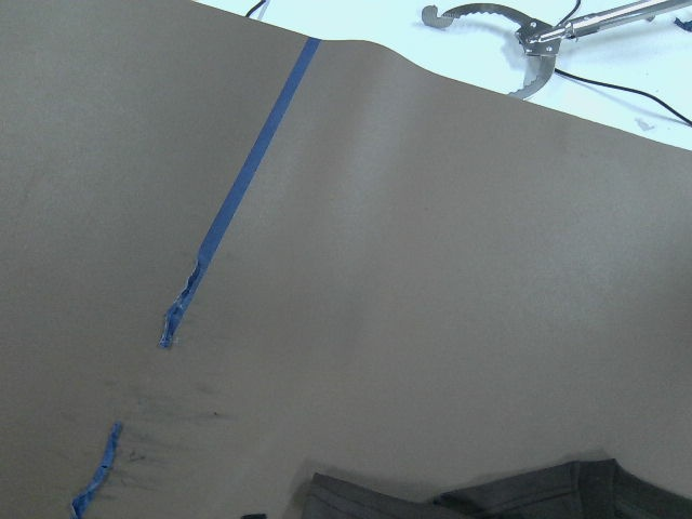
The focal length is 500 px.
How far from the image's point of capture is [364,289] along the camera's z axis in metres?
0.31

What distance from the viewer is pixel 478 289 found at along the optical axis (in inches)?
12.32

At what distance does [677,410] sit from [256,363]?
0.24 metres

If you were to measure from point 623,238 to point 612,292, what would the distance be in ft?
0.14

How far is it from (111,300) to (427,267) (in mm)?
191

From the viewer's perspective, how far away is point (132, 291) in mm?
299

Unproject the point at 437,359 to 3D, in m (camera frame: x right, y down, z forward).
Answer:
(0.053, 0.057, 0.293)

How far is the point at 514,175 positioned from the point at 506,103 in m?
0.06

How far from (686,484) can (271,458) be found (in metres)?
0.23

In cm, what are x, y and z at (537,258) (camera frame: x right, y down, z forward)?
(12.3, -0.2, 32.4)

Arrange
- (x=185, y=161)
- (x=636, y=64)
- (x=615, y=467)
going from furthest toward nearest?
(x=636, y=64)
(x=185, y=161)
(x=615, y=467)

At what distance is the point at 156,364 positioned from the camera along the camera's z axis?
283 mm

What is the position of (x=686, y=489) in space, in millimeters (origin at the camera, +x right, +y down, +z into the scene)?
(185, 124, 271)

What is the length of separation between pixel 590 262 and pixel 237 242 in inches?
8.93

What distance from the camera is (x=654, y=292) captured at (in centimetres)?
31.9

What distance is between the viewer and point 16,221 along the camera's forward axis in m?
0.31

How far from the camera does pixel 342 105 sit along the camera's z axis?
1.198ft

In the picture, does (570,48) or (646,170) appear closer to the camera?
(646,170)

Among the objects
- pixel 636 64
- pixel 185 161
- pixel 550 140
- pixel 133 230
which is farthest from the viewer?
pixel 636 64

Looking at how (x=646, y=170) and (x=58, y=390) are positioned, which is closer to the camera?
(x=58, y=390)

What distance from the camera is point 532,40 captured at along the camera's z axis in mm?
518

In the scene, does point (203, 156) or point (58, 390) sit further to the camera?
point (203, 156)

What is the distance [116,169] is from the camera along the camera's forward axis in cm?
33.3
